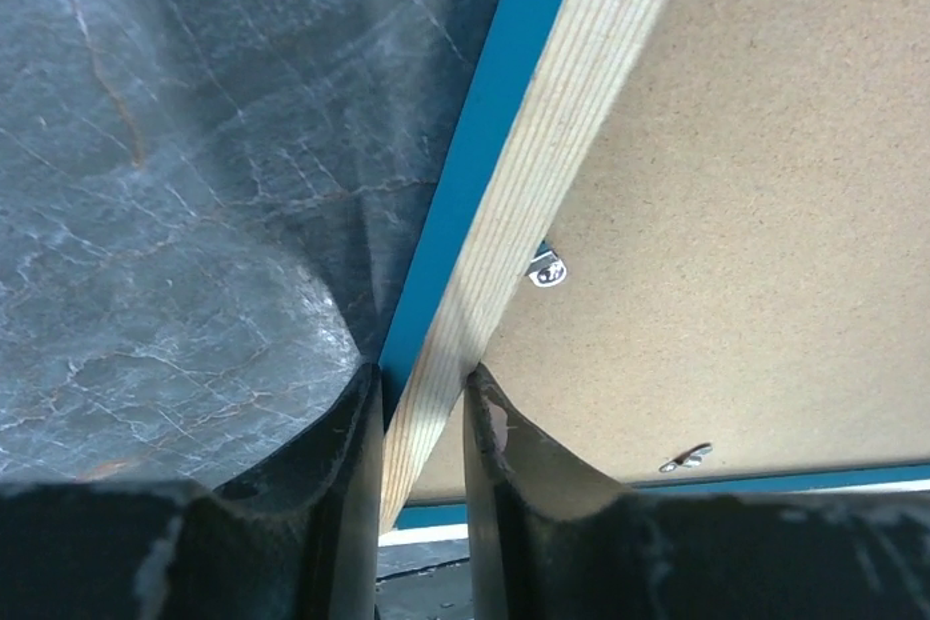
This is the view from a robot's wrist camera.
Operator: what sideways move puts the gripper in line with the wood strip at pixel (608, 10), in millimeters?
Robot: Right: 29 millimeters
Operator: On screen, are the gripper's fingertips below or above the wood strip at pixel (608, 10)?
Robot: Below
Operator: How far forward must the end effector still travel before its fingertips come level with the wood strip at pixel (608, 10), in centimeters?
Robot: 0.9 centimeters
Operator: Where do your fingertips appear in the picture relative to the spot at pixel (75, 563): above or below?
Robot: Above
